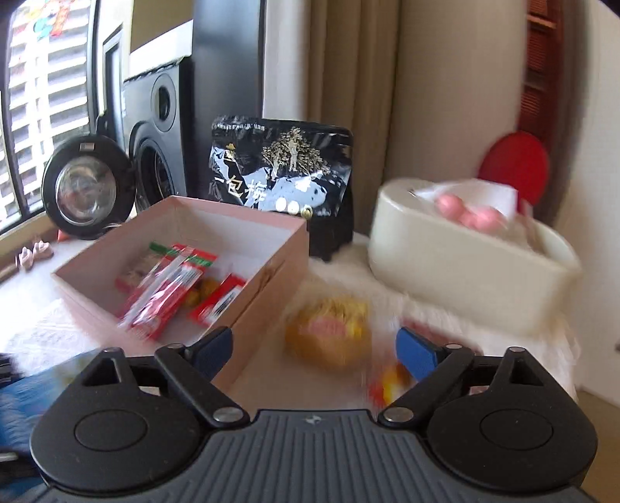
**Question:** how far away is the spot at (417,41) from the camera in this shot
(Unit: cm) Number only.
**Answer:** 50.1

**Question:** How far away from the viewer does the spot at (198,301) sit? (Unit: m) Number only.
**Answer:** 0.265

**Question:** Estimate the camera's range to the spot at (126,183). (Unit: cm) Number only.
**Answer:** 103.5

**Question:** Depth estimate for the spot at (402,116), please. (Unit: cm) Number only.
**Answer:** 61.5

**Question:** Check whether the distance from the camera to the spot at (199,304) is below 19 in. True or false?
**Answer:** true

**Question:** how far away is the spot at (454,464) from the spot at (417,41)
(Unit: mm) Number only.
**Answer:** 754

